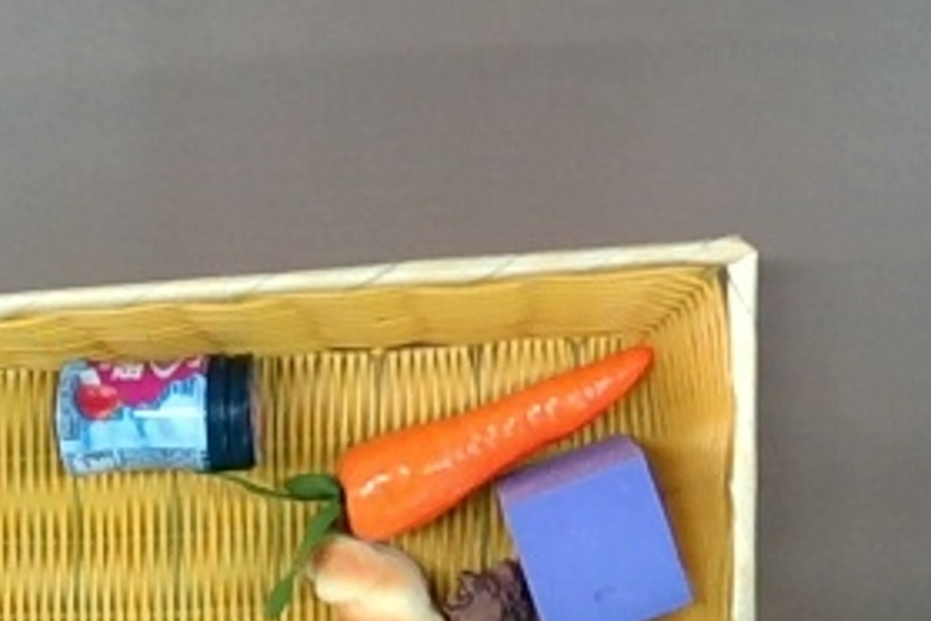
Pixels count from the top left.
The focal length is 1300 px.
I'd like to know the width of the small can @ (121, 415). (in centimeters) 4.1 centimeters
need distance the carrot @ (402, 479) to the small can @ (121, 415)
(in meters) 0.115 meters
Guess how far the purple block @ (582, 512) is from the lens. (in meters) 0.503 meters
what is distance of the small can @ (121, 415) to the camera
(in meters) 0.514 meters
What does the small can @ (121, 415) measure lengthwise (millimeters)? 79 millimeters
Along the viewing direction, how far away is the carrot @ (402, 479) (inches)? 20.7 inches
